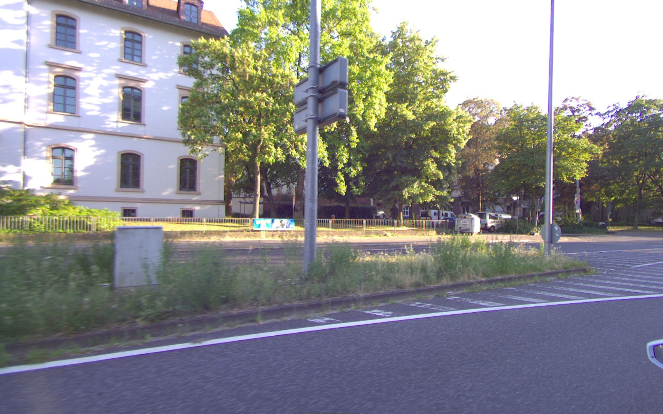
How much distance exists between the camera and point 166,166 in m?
22.9

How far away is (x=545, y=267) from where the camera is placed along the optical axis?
8144 mm

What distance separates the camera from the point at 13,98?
18823 mm

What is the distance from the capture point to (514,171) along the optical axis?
97.5ft

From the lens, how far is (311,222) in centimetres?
646

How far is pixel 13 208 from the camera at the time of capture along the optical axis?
15.5 m

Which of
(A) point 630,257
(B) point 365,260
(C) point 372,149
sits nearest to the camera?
(B) point 365,260

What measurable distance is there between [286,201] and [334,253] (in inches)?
1628

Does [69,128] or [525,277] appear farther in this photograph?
[69,128]

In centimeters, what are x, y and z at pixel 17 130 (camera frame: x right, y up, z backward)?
(-1758, 422, -1889)

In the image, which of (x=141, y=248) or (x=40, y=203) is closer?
(x=141, y=248)

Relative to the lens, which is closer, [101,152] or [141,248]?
[141,248]

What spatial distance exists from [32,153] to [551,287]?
2553 centimetres

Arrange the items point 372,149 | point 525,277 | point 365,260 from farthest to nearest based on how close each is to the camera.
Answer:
1. point 372,149
2. point 525,277
3. point 365,260

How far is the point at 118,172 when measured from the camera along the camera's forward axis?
71.3ft

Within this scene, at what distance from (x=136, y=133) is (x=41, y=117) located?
4824 mm

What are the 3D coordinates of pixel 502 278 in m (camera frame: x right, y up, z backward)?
(3.51, -1.38, -7.06)

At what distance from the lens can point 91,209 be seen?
56.4ft

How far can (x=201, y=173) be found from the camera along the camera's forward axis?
24.0 m

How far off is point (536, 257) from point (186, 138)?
58.0 ft

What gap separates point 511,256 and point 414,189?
16240mm

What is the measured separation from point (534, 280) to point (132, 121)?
23749mm

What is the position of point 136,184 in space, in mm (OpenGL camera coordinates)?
(-15689, 1899, -26996)
